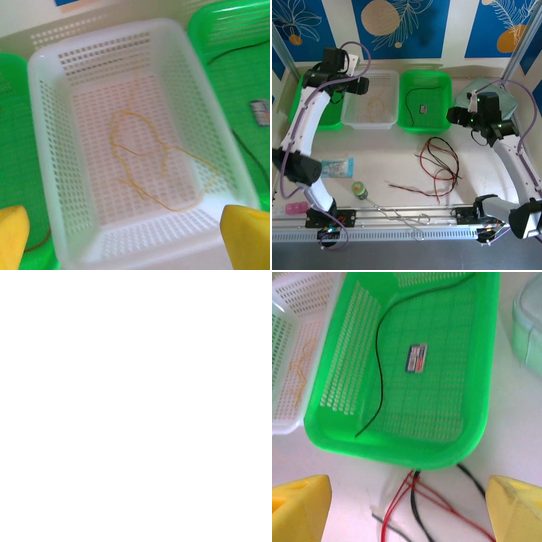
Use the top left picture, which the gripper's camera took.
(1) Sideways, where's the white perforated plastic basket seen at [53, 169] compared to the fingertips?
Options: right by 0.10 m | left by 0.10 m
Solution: left by 0.10 m
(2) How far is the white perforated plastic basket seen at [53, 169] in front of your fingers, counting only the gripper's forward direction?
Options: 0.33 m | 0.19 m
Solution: 0.19 m
